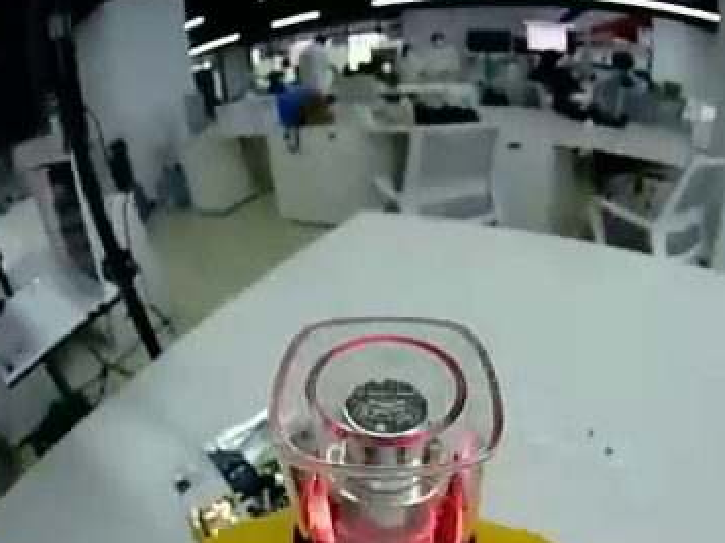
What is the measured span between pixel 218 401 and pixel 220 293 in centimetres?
193.9

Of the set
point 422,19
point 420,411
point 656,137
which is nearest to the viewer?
point 420,411

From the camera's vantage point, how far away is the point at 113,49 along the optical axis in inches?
135.32

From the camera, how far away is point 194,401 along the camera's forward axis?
59.1 centimetres

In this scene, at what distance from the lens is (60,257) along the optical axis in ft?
2.53

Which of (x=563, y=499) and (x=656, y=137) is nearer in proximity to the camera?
(x=563, y=499)

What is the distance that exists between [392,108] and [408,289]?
2.31 meters

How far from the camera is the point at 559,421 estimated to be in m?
0.47

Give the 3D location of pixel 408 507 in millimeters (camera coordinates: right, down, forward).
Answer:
(8, 42, 68)

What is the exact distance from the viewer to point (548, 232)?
2357 mm

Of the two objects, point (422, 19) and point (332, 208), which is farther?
point (422, 19)

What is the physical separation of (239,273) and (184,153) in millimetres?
1675

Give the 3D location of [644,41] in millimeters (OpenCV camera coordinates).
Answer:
(3417, -3041, 3996)

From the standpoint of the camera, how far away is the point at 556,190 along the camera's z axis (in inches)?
92.84

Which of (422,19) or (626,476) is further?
(422,19)

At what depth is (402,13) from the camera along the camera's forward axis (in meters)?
4.89

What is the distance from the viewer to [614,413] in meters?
0.47

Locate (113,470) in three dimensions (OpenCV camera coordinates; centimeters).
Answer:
(-35.1, 26.1, 47.5)

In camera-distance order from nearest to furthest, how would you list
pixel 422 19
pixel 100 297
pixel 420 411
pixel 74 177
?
pixel 420 411 < pixel 74 177 < pixel 100 297 < pixel 422 19

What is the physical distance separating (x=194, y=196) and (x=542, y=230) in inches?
118.25

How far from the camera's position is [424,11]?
189.36 inches

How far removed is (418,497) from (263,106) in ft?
11.11

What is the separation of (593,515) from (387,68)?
5.69 metres
